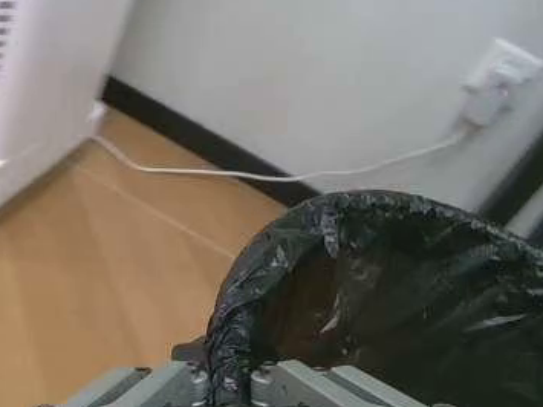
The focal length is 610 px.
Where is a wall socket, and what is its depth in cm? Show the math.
Pixel: (507, 69)
Endpoints: (475, 69), (516, 98)
Apparent span = sqrt((516 - 475)**2 + (98 - 69)**2) = 50 px
Real span ~ 7.6 cm
Depth = focal length * real span / apparent span = 610 * 7.6 / 50 = 92.7 cm
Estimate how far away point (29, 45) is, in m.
0.623
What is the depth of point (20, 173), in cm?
77.2
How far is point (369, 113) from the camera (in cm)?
103.0
